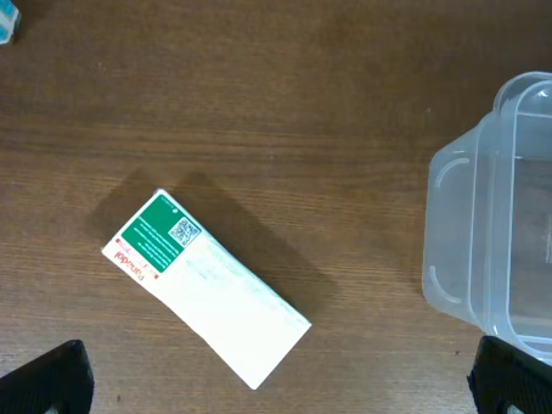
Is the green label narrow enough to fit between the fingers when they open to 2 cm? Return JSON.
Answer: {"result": false}
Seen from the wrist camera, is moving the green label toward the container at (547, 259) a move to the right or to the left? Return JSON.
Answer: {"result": "right"}
